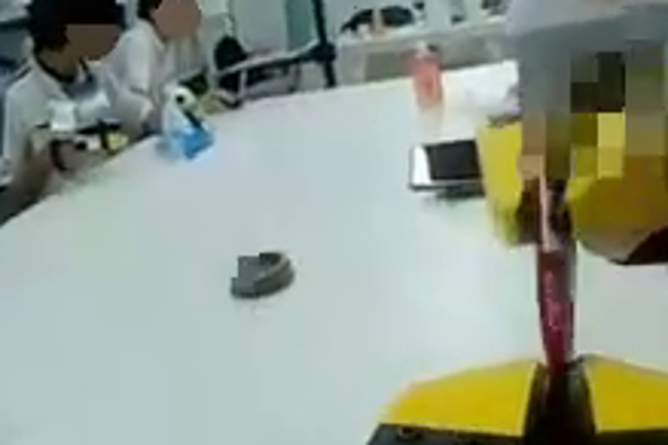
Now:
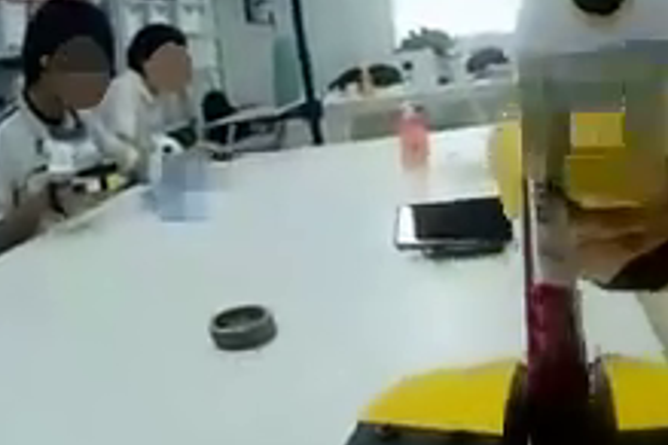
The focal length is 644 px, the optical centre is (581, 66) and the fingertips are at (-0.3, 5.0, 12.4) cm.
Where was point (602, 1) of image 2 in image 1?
out of view
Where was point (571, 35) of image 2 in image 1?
[569, 4]
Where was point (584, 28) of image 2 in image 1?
out of view
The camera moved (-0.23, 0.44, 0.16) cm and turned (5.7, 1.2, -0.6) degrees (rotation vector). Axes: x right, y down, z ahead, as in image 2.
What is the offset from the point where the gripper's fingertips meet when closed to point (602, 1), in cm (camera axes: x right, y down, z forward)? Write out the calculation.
In image 1: out of view, so can't triangulate
Estimated depth ≈ 26.1 cm
Right of the camera = (x − centre x) × depth ÷ focal length = (602 − 581) × 26.1 ÷ 644 = 0.9 cm
Down from the camera = (y − centre y) × depth ÷ focal length = (1 − 66) × 26.1 ÷ 644 = -2.6 cm
Offset = (right, down, depth) − fingertips = (0.9, -2.6, 26.1) − (-0.3, 5.0, 12.4) = (1.2, -7.6, 13.7) cm
Between the fingers? no
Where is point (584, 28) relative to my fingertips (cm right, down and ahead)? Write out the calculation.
In image 1: out of view, so can't triangulate
Estimated depth ≈ 26.1 cm
Right of the camera = (x − centre x) × depth ÷ focal length = (584 − 581) × 26.1 ÷ 644 = 0.1 cm
Down from the camera = (y − centre y) × depth ÷ focal length = (28 − 66) × 26.1 ÷ 644 = -1.5 cm
Offset = (right, down, depth) − fingertips = (0.1, -1.5, 26.1) − (-0.3, 5.0, 12.4) = (0.4, -6.5, 13.7) cm
Between the fingers? no
